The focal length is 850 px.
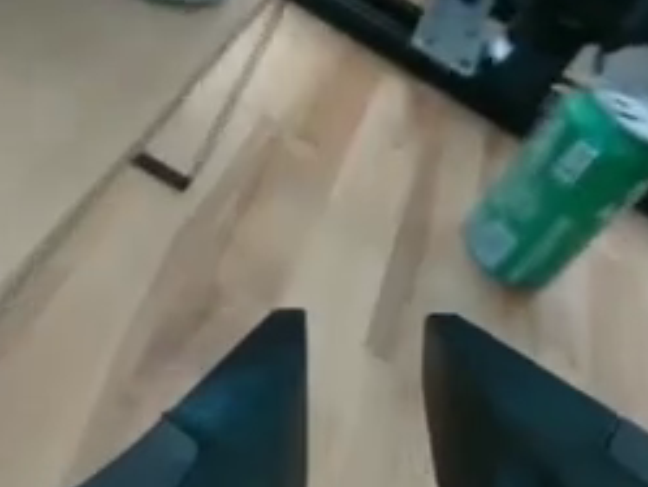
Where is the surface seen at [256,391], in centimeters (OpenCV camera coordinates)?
(-0.6, 1.4, 8.0)

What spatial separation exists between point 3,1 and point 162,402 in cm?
17.8

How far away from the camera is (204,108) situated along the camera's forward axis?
48.1cm

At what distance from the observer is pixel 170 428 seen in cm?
7.3

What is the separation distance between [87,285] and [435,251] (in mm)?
214

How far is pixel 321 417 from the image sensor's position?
374mm

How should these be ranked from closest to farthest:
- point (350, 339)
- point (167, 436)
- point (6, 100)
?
point (167, 436) < point (6, 100) < point (350, 339)

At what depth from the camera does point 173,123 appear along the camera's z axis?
1.503 feet

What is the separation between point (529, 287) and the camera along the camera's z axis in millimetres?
498

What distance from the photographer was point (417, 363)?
1.396 feet

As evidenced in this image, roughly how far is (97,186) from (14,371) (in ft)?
0.49

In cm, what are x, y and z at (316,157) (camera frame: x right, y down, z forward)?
(-0.5, -5.1, 50.2)

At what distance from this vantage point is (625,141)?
1.399ft

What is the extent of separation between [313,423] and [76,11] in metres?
0.21

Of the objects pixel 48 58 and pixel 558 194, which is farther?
pixel 558 194

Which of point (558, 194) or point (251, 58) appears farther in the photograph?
point (251, 58)

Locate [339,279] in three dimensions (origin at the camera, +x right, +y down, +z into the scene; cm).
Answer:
(0.8, 1.8, 43.8)

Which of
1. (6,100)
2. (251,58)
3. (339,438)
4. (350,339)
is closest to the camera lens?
(6,100)

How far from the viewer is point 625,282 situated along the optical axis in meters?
0.57

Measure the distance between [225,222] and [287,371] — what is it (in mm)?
345

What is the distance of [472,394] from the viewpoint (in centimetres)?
8.4

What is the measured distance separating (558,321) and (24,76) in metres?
0.38

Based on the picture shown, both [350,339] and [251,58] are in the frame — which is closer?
[350,339]
